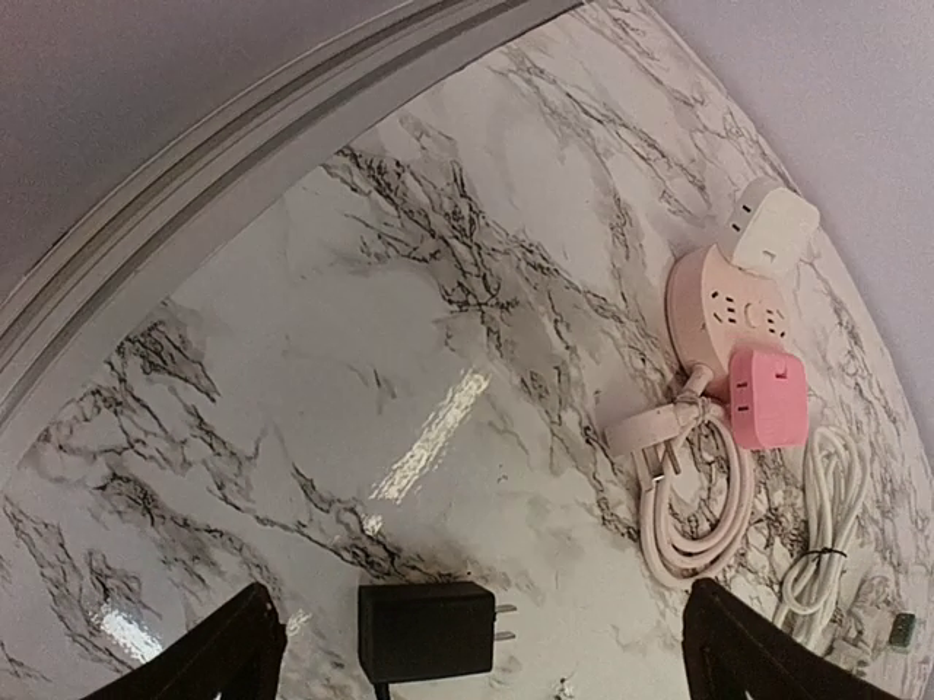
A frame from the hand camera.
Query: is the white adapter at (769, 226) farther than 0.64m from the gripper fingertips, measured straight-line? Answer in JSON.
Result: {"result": false}
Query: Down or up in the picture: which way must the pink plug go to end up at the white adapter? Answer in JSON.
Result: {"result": "up"}
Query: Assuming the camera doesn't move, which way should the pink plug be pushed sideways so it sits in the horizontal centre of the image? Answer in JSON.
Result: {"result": "left"}
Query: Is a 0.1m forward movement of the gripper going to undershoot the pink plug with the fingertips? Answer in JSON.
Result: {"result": true}
